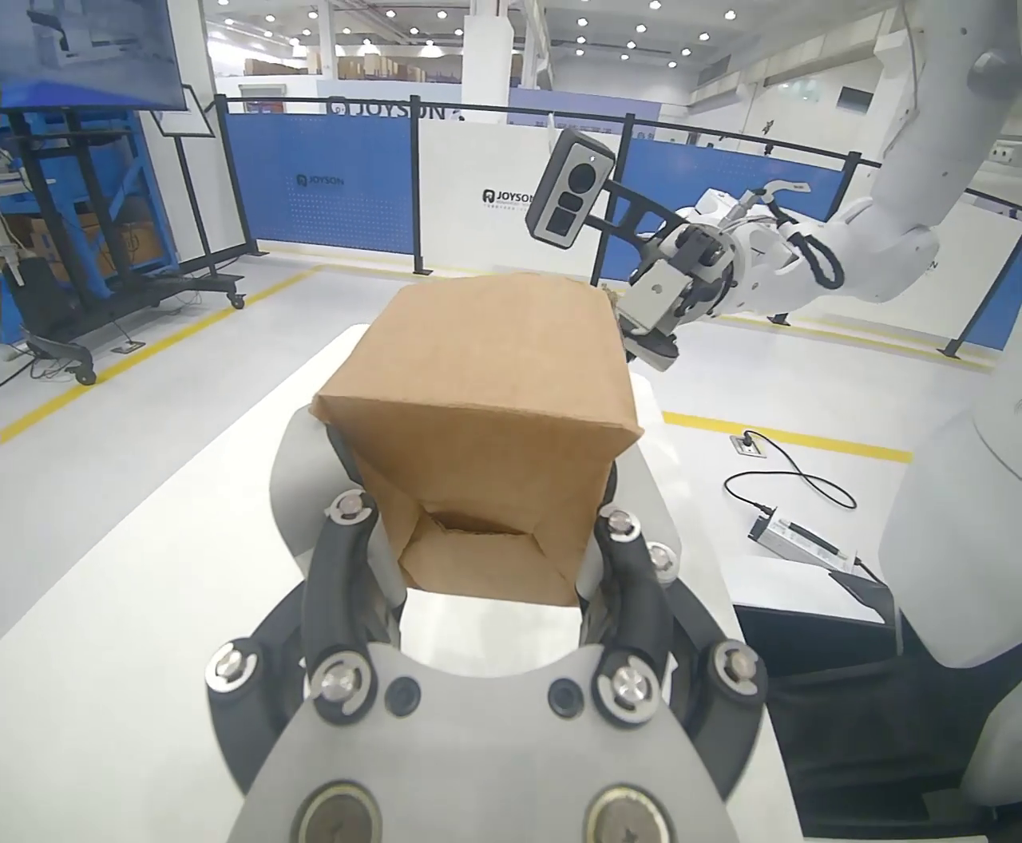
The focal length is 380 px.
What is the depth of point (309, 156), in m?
2.79
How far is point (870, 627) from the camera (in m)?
0.58
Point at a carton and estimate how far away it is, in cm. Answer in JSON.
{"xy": [487, 384], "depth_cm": 9.3}
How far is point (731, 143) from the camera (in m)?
2.67
